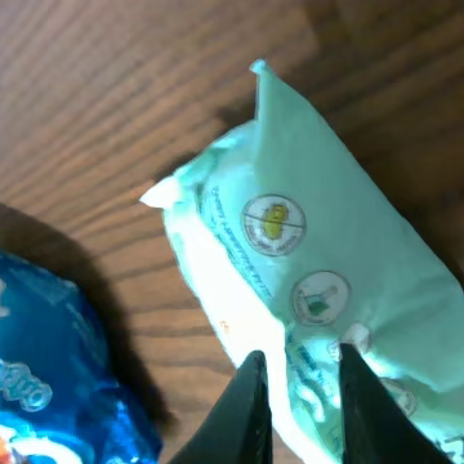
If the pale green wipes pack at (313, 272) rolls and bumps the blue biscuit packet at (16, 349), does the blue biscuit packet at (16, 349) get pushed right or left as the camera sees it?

left

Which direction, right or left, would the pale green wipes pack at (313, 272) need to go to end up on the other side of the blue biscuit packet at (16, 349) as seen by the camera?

left

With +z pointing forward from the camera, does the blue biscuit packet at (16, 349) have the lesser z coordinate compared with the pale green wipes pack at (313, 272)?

no

